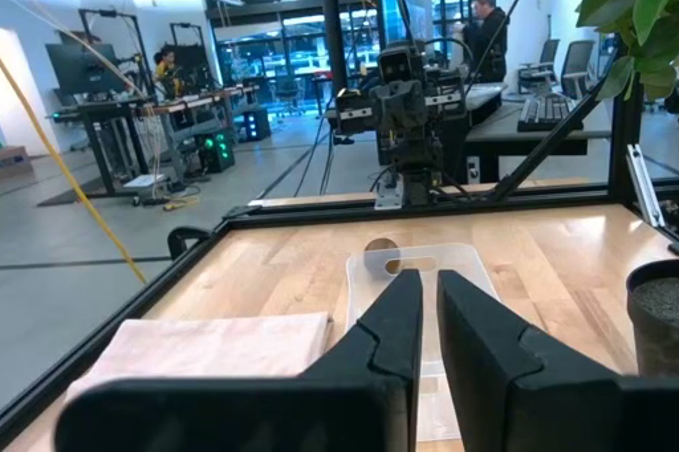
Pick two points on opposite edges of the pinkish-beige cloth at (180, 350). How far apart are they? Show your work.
Real size ≈ 22.5 cm
Endpoints: (98, 359), (325, 335)
Size in the image = √((325 − 98)² + (359 − 335)²) = 228 px
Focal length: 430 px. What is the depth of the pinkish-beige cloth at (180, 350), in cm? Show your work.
Distance = focal length × real size / size in the image = 430 × 22.5 / 228 = 42.4 cm
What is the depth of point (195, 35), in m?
4.799
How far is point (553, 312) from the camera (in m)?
0.473
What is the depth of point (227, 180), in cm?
408.8
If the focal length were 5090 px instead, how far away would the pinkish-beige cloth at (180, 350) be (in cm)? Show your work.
Distance = focal length × real size / size in the image = 5090 × 22.5 / 228 = 502.3 cm
